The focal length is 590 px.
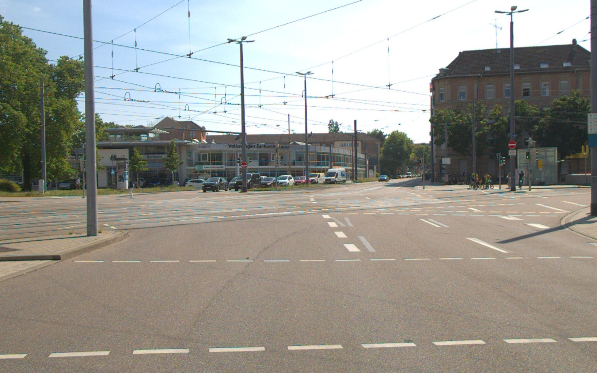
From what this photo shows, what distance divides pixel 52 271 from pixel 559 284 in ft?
26.0

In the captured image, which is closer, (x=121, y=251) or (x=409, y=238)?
(x=121, y=251)

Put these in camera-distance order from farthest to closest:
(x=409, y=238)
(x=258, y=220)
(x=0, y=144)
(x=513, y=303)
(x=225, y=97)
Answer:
(x=0, y=144), (x=225, y=97), (x=258, y=220), (x=409, y=238), (x=513, y=303)

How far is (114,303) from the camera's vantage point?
727 cm

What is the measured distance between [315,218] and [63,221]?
912cm

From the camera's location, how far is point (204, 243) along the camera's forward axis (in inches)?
555

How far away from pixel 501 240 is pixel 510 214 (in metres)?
9.14

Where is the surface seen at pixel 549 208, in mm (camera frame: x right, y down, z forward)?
(11222, 950, 26521)

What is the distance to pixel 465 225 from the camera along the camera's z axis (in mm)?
18934

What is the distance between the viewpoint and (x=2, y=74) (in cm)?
6351

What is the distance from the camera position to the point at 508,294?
26.2ft

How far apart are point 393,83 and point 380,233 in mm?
14235

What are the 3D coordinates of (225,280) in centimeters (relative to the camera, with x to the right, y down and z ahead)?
(-111, 136, 898)

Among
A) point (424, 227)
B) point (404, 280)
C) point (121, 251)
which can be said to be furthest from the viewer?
point (424, 227)

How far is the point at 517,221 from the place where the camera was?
67.4 ft

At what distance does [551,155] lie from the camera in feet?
230

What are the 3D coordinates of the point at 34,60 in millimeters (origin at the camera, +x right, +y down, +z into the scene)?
(-31985, -14606, 70915)

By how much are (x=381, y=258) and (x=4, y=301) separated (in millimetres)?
6834

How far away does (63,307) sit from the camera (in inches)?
275

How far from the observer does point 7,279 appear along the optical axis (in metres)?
8.71

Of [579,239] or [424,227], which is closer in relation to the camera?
[579,239]

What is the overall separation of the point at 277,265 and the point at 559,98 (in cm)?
7817

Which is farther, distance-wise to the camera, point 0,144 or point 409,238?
point 0,144
